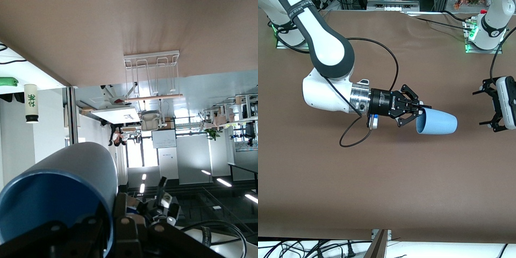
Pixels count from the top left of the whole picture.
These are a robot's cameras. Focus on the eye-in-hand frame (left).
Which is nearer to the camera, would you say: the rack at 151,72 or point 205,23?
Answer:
point 205,23
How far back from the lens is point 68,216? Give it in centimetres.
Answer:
around 18.8 cm
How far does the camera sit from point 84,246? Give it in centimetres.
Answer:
around 9.0 cm
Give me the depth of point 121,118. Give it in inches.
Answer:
around 119.4 in
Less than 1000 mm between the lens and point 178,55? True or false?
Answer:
true
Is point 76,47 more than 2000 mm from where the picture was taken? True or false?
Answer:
false
